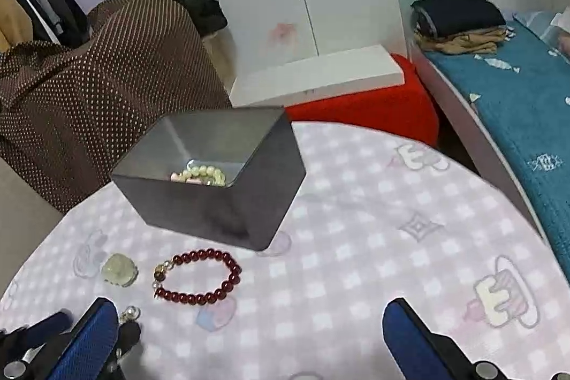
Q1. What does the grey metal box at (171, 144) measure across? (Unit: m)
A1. 0.113

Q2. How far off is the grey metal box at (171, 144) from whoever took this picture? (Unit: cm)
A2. 33.4

